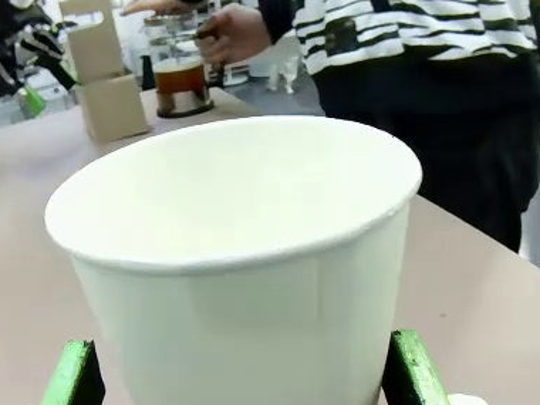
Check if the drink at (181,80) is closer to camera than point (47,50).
nope
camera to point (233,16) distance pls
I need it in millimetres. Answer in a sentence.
The z-distance from the camera to point (233,16) is 816 mm.
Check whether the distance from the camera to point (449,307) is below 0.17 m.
nope
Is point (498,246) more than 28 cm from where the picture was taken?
yep
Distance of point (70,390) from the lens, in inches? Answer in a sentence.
Point (70,390) lies at roughly 4.2 in from the camera.
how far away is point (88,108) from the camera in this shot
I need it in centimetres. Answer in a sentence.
Seen from the camera, point (88,108) lies at a depth of 71.2 cm.
